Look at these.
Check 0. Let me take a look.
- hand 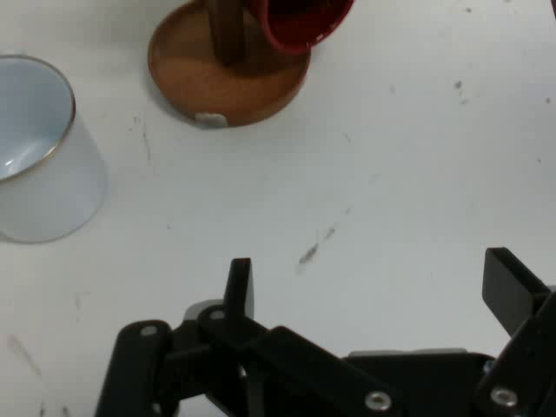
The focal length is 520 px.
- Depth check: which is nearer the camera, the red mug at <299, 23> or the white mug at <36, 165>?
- Of the white mug at <36, 165> and the red mug at <299, 23>, the one nearer the lens is the white mug.
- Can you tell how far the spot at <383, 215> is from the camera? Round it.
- The distance from the camera to the spot at <383, 215> comes out to 0.44m.
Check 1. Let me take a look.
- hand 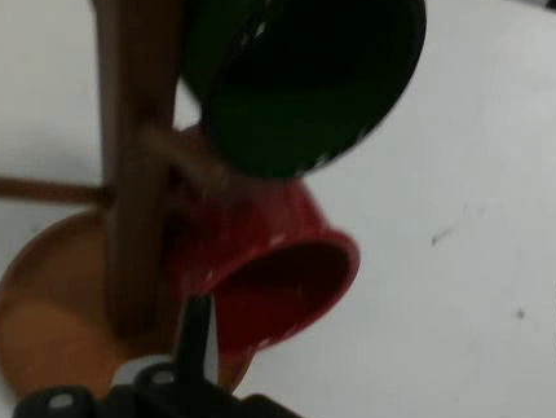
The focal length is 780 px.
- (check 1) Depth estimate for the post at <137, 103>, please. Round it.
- Measured from the camera, the post at <137, 103> is 0.28m away.
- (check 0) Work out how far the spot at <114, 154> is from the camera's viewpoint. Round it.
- The depth of the spot at <114, 154> is 0.45m.
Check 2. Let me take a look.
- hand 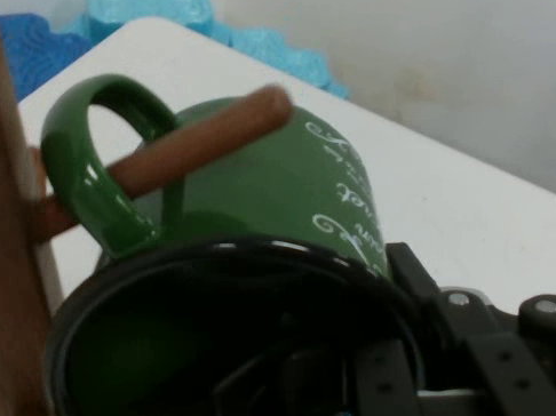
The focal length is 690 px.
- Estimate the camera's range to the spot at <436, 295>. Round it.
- The spot at <436, 295> is at a depth of 0.15m.
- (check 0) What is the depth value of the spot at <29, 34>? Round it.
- The photo places the spot at <29, 34> at a depth of 0.51m.
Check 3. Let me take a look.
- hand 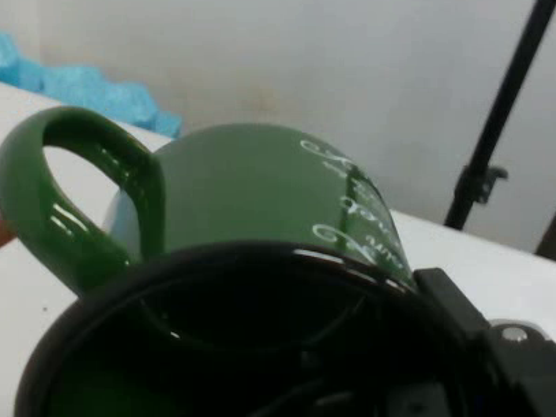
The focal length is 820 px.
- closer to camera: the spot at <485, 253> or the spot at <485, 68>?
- Of the spot at <485, 68> and the spot at <485, 253>, the one nearer the lens is the spot at <485, 253>.
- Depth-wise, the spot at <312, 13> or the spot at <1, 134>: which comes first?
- From the camera's viewpoint, the closer of the spot at <312, 13> and the spot at <1, 134> is the spot at <1, 134>.
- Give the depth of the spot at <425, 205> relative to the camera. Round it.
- In this image, the depth of the spot at <425, 205> is roughly 1.21m.
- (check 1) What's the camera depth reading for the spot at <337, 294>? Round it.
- The spot at <337, 294> sits 0.40m from the camera.
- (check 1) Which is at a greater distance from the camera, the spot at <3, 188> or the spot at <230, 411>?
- Of the spot at <3, 188> and the spot at <230, 411>, the one sitting further away is the spot at <3, 188>.
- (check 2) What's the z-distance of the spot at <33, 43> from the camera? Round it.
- In camera coordinates, the spot at <33, 43> has a depth of 0.64m.
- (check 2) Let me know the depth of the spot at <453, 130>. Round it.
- The depth of the spot at <453, 130> is 1.06m.
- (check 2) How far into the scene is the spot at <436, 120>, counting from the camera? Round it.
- The estimated depth of the spot at <436, 120> from the camera is 1.06m.
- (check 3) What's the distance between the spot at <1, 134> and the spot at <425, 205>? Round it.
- The actual distance between the spot at <1, 134> and the spot at <425, 205> is close to 0.70m.
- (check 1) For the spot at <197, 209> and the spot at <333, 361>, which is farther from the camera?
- Between the spot at <197, 209> and the spot at <333, 361>, the one lying at greater depth is the spot at <333, 361>.
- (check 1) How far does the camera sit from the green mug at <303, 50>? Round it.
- The green mug at <303, 50> lies at roughly 0.32m from the camera.
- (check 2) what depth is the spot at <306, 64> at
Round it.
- Relative to the camera, the spot at <306, 64> sits at a depth of 0.73m.
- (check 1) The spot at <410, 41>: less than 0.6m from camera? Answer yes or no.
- yes
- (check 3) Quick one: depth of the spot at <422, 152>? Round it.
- Measured from the camera, the spot at <422, 152> is 1.14m away.
